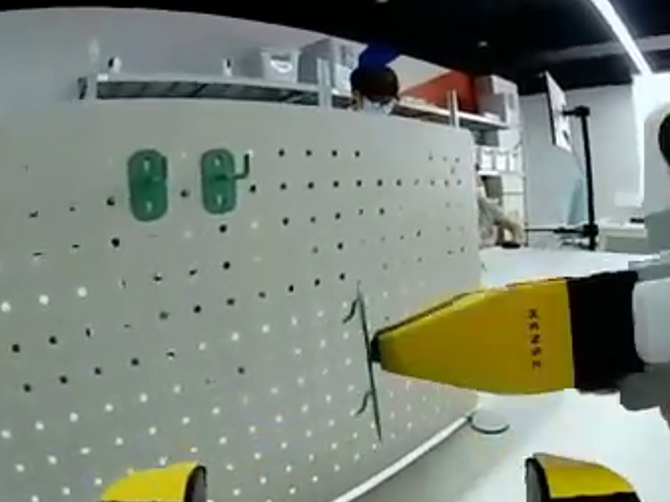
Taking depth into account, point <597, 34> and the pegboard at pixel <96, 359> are five hundred eighteen centimetres apart.
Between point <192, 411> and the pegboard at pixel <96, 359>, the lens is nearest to the pegboard at pixel <96, 359>.
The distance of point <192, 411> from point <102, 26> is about two hundred eighty-nine centimetres.
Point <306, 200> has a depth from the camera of thirty-three centimetres.
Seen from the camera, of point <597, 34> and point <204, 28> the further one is point <597, 34>.
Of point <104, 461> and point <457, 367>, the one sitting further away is point <104, 461>.
